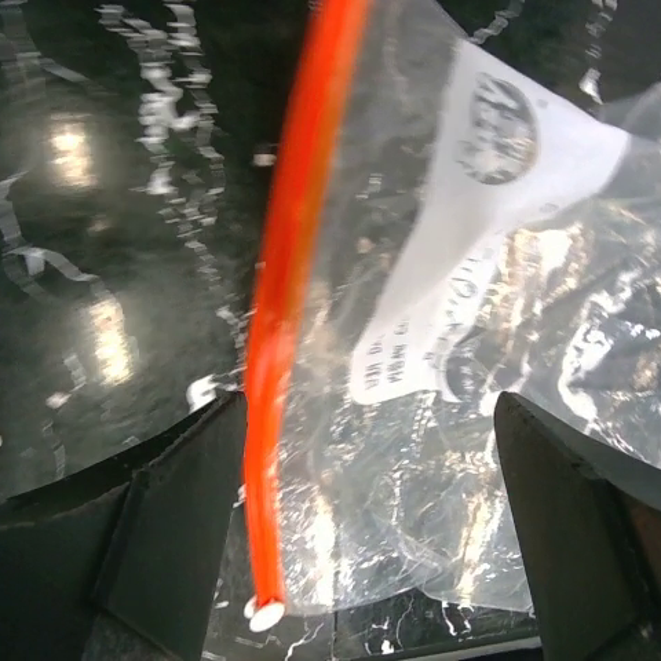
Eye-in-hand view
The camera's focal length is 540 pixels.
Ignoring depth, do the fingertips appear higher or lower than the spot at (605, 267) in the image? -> In the image, the fingertips appear lower than the spot at (605, 267).
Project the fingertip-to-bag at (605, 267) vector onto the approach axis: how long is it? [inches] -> The axial distance from the jaws to the bag at (605, 267) is 3.7 inches.
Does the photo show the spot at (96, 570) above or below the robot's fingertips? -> In the photo, the spot at (96, 570) is below the robot's fingertips.
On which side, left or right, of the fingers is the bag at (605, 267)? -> The bag at (605, 267) lies to the gripper's right.
